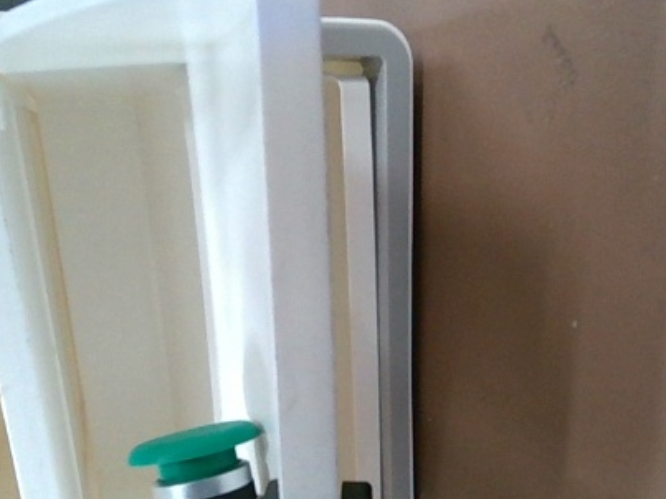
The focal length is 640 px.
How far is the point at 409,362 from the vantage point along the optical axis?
274mm

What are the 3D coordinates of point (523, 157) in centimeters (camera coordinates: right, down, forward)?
(5.9, -2.8, 20.0)

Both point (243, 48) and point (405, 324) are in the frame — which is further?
point (405, 324)

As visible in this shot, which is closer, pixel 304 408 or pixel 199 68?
pixel 304 408

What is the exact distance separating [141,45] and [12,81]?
6.2cm

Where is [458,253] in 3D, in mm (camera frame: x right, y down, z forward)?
(48, 2, 241)

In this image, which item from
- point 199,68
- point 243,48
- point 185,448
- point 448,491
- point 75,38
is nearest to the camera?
point 243,48

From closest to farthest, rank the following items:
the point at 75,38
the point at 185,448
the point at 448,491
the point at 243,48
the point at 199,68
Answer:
the point at 243,48, the point at 185,448, the point at 75,38, the point at 199,68, the point at 448,491

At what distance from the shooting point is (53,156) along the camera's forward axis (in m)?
0.312

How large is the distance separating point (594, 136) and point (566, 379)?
0.233 feet

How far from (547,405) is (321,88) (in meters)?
0.130

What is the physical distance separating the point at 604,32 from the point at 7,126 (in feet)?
0.599

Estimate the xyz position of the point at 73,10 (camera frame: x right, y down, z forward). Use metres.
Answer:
(-0.061, -0.056, 0.156)

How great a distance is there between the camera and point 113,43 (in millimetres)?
189

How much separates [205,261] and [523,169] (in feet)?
0.441

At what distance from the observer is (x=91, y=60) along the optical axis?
0.698 feet

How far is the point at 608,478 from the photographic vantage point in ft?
0.564

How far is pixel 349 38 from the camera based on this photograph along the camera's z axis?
239 millimetres

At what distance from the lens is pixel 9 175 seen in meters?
0.213

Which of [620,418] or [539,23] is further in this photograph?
[539,23]

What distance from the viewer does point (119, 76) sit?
24.5cm

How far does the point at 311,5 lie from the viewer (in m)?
0.116
